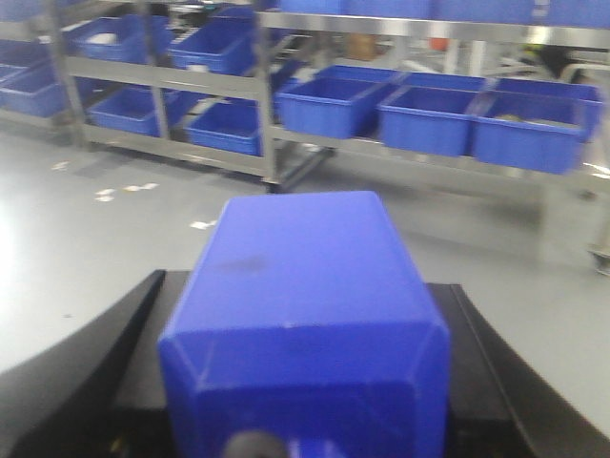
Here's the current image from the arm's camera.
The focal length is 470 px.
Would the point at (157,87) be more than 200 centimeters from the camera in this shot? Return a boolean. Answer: True
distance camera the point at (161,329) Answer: About 9.9 centimeters.
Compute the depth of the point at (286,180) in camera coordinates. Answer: The point at (286,180) sits about 245.9 centimeters away.
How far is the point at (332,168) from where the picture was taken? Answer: The depth is 261.1 centimeters.
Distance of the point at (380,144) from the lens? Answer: It's about 195.8 centimeters away.
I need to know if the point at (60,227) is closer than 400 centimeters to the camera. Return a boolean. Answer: True
